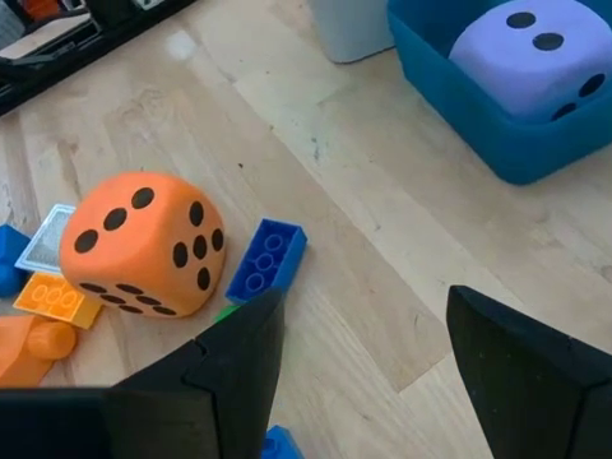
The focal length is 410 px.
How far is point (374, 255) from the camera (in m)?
0.29
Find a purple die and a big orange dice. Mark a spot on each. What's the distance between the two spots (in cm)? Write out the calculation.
Purple die: at (536, 52), depth ≈ 24.0 cm
Big orange dice: at (142, 247), depth ≈ 24.1 cm
Difference across the image ≈ 26.0 cm
Depth difference = 24.1 - 24.0 = 0.1 cm
Total distance = sqrt(difference across the image^2 + depth difference^2) = sqrt(26.0^2 + 0.1^2) = 26.0 cm
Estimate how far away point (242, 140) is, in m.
0.39
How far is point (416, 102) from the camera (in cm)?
35.7
